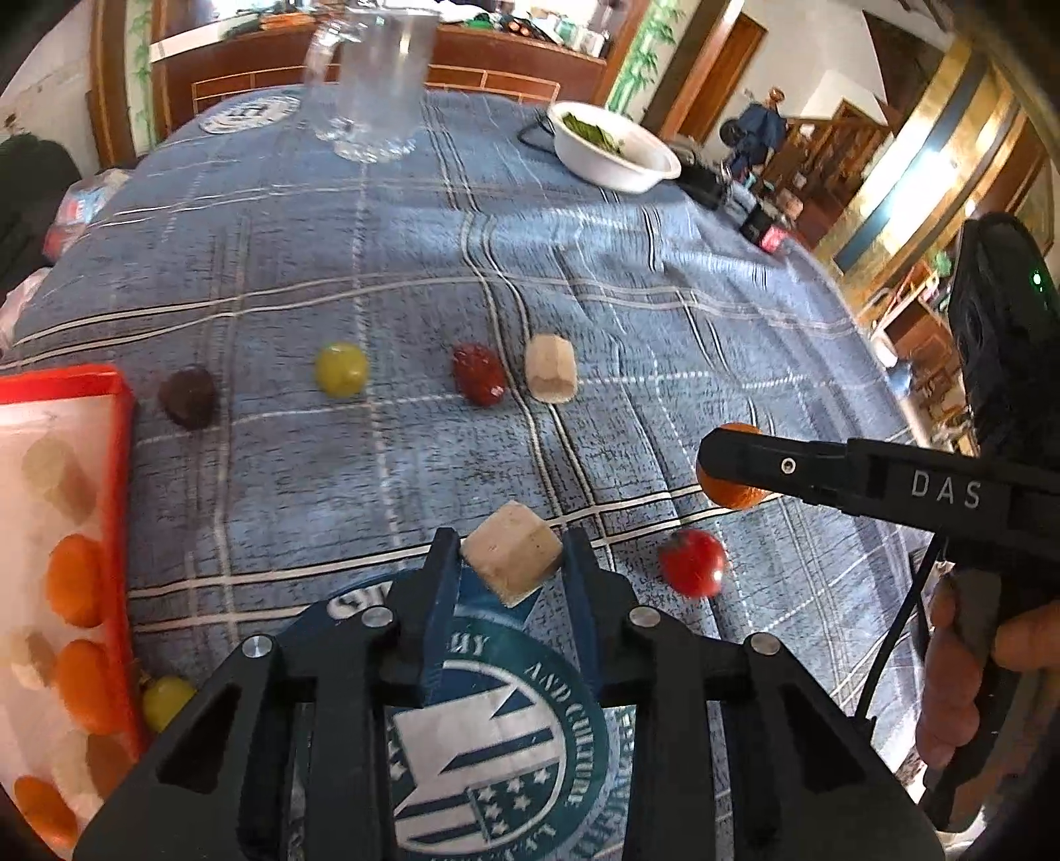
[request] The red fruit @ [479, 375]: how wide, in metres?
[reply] approximately 0.024 metres
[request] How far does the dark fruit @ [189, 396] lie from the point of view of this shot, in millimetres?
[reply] approximately 134 millimetres
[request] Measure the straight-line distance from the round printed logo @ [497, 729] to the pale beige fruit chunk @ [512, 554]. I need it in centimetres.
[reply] approximately 7.8 centimetres
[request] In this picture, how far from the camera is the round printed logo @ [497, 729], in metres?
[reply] approximately 0.123 metres
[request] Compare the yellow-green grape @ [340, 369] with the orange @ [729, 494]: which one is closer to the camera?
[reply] the orange
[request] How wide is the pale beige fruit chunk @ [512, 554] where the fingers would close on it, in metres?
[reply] approximately 0.024 metres
